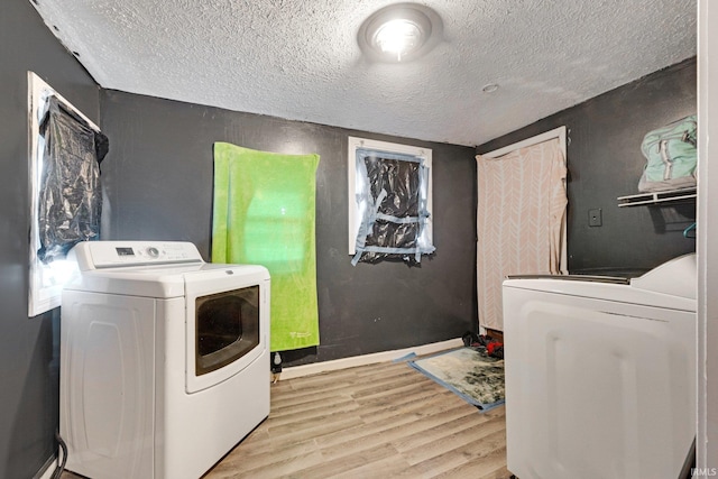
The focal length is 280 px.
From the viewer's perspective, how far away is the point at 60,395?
51.8 inches

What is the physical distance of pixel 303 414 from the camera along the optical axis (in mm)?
1731

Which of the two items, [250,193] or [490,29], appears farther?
[250,193]

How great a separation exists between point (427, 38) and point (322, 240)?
157 centimetres

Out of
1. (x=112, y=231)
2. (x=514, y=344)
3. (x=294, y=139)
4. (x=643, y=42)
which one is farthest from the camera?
(x=294, y=139)

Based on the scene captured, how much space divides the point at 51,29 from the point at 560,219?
3.28 metres

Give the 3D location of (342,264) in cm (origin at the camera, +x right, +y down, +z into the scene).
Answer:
(-14, 22, 246)

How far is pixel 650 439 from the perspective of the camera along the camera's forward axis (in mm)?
810

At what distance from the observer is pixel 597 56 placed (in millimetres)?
1561

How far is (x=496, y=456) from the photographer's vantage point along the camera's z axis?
1383mm

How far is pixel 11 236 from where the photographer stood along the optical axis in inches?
41.8

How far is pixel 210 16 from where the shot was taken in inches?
50.1

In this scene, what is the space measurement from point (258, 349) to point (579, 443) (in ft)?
4.95

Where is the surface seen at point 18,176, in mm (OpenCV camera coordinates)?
(-1357, -250, 1098)

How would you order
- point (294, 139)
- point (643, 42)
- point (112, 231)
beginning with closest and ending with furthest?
point (643, 42), point (112, 231), point (294, 139)

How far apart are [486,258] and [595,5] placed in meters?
2.04

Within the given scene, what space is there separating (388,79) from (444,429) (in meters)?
2.15

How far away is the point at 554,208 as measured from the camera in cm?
222

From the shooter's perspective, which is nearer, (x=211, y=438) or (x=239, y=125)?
(x=211, y=438)

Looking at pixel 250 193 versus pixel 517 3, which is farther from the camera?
pixel 250 193

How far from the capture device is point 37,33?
3.99ft

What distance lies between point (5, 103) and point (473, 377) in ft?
9.68

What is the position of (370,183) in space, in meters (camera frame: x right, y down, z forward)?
(0.11, -0.51, 2.51)
